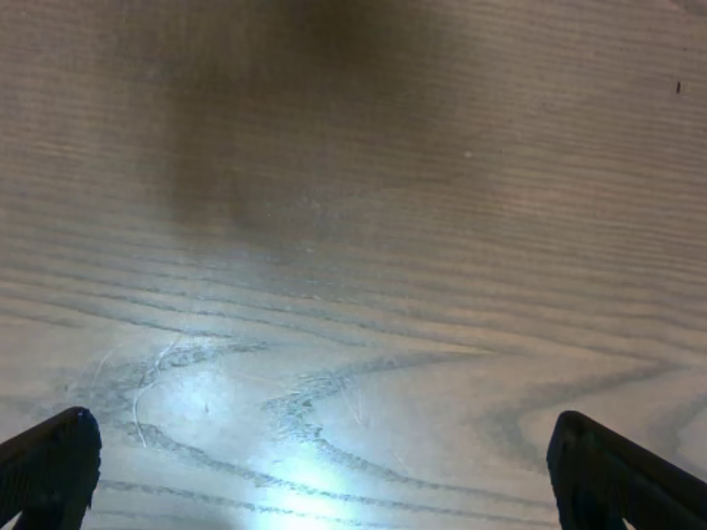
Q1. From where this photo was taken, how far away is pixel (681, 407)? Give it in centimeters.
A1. Roughly 27.7 centimeters

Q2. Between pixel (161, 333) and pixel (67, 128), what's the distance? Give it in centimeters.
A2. Roughly 10.0 centimeters

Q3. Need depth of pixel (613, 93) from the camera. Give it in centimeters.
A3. Roughly 24.8 centimeters

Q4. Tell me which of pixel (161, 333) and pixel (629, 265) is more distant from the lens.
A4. Pixel (629, 265)

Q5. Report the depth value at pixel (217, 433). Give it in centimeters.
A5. Roughly 22.7 centimeters

